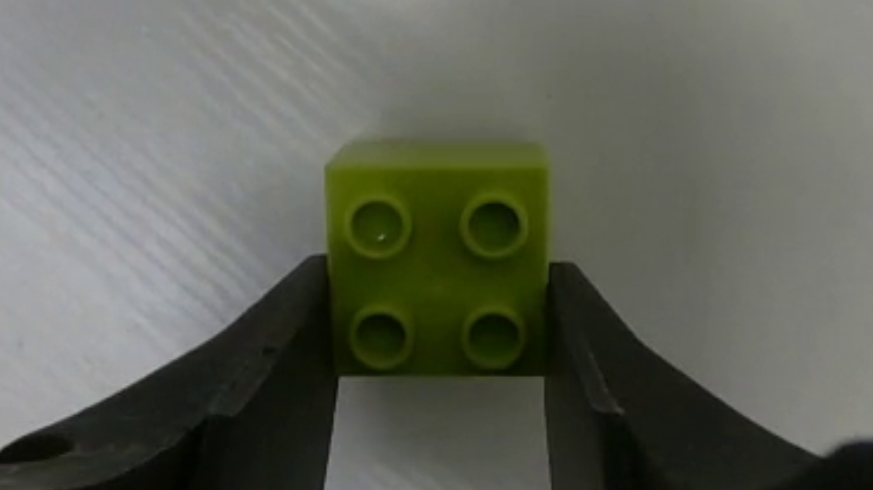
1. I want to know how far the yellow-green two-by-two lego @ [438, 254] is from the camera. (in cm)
13.3 centimeters
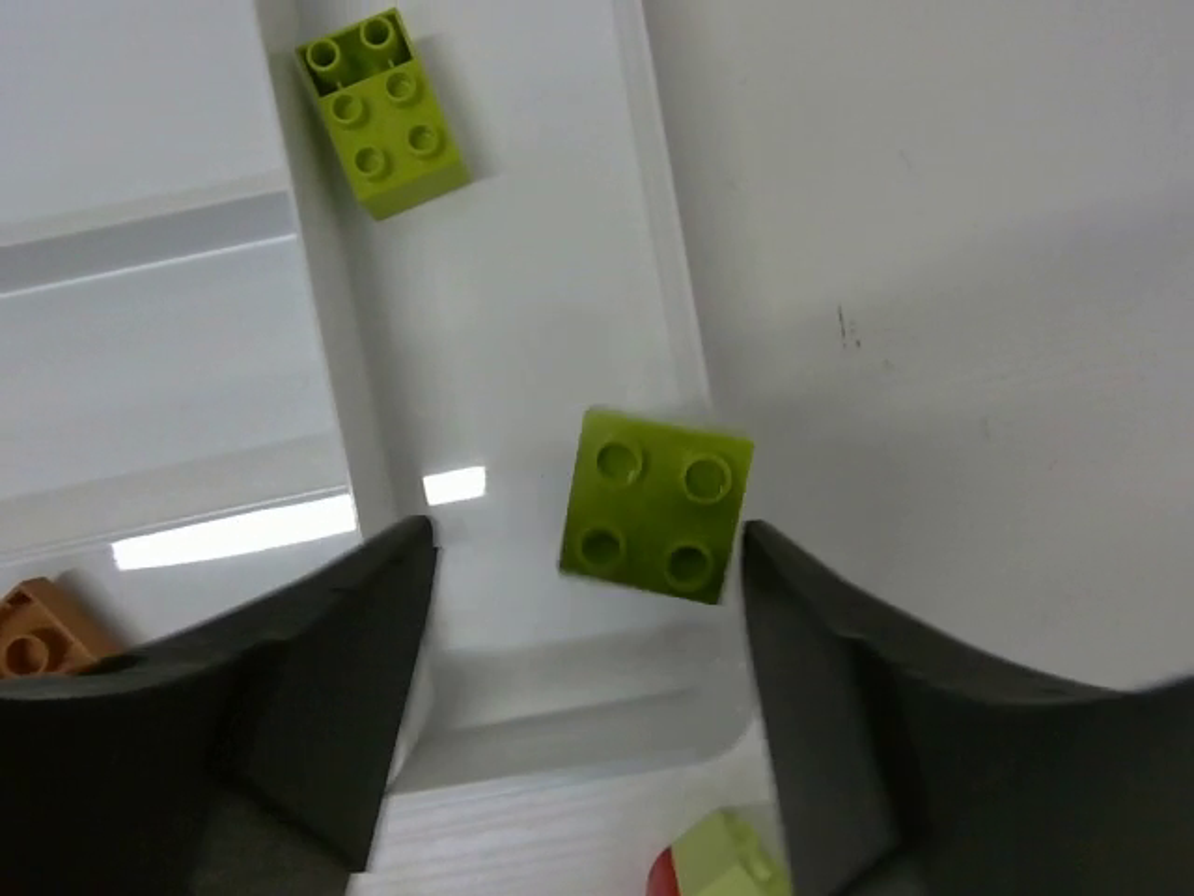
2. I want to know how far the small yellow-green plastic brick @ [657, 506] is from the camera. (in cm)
13.2 centimeters
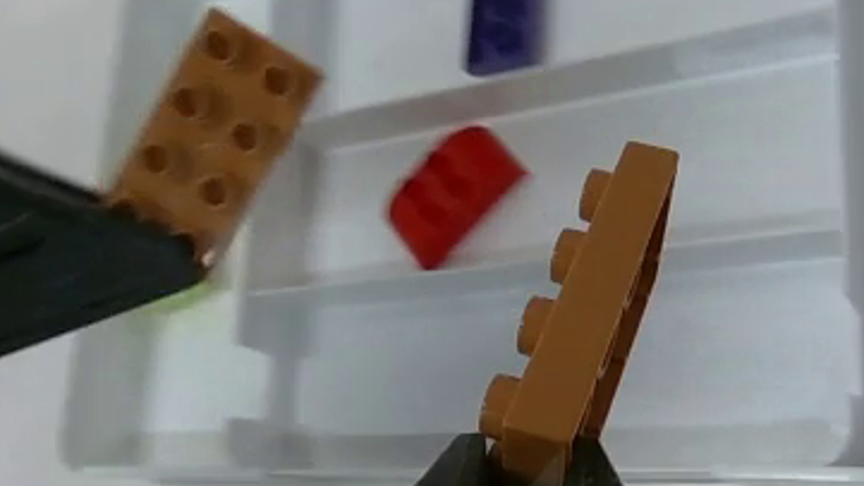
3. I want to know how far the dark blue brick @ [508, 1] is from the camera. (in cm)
41.5 centimeters
